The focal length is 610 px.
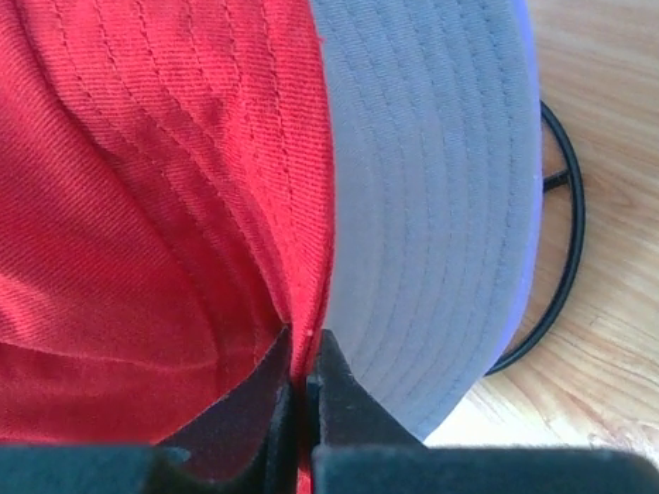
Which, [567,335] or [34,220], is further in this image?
[567,335]

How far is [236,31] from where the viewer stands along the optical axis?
5.06 inches

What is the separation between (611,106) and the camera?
23.2cm

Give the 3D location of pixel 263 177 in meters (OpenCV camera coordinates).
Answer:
(-0.015, -0.016, 0.142)

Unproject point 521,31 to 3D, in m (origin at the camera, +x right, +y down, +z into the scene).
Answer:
(0.040, -0.044, 0.125)

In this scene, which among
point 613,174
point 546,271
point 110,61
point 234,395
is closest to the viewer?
point 234,395

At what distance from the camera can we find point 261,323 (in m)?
0.165

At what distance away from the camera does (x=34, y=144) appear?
14.3 centimetres

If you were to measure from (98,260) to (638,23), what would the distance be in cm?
20.7

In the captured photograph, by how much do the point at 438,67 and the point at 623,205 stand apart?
0.135m

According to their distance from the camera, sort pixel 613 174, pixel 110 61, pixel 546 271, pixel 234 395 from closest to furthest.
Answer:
pixel 234 395 → pixel 110 61 → pixel 613 174 → pixel 546 271

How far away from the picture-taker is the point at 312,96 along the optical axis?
120 millimetres

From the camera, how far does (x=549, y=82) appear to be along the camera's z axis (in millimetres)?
257

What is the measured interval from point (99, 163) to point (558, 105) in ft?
0.617

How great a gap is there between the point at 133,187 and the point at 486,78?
88 millimetres

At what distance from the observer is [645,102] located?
0.221 meters

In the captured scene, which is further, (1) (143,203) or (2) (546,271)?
(2) (546,271)

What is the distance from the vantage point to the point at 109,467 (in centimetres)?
3.3

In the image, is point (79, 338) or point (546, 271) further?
point (546, 271)

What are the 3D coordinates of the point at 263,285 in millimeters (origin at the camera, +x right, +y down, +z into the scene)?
(-17, 10, 161)

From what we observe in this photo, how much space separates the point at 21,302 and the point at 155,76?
0.217 ft

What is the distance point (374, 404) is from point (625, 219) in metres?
0.169

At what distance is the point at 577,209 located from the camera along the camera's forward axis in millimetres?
240
